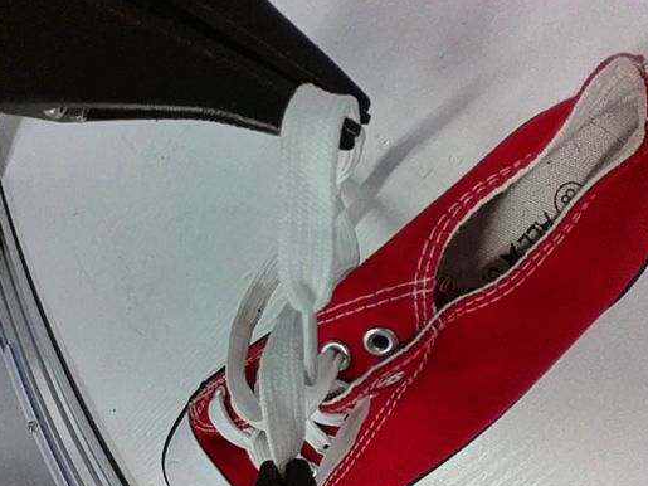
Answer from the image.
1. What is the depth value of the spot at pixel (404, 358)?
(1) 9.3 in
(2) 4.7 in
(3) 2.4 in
2
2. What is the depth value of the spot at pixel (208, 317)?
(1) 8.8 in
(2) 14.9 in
1
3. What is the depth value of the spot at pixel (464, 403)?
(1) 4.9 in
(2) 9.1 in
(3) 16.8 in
1
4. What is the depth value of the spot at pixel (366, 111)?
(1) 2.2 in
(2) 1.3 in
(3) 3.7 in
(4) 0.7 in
3
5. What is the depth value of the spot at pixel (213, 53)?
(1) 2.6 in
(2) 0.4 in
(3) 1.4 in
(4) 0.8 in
1
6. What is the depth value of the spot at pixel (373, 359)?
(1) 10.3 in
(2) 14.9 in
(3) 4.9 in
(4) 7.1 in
3
